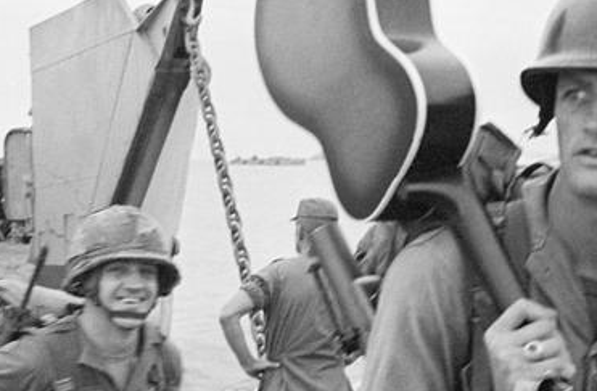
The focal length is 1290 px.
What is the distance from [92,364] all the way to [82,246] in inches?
14.3

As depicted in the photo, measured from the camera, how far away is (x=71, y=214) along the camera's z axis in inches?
364

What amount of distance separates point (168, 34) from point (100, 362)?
423cm

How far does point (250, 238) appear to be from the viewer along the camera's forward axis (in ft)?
163

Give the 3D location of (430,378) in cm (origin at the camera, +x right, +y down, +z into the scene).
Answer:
(18, 26, 183)

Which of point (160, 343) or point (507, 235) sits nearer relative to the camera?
point (507, 235)

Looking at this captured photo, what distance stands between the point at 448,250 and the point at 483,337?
0.47 ft

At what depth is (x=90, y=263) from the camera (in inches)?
143

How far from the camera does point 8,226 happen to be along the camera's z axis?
54.7 feet

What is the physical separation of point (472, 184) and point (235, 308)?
434 cm

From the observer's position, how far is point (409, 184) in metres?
1.81

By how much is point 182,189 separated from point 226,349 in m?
13.5

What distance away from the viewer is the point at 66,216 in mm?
9321

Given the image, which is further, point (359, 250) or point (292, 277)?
point (292, 277)

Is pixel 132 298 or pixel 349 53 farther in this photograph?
pixel 132 298

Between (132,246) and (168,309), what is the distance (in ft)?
16.0

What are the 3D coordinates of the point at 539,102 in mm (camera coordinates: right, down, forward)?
(380, -147, 2113)

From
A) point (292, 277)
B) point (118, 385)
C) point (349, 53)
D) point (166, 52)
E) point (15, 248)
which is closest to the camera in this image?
point (349, 53)

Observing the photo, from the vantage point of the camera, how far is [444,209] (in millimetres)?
1836

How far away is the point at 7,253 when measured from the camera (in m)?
14.5

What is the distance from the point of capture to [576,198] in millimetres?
1985

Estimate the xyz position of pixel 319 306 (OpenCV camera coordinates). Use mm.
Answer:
(101, 544, 6373)

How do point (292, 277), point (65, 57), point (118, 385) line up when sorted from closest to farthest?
point (118, 385) → point (292, 277) → point (65, 57)
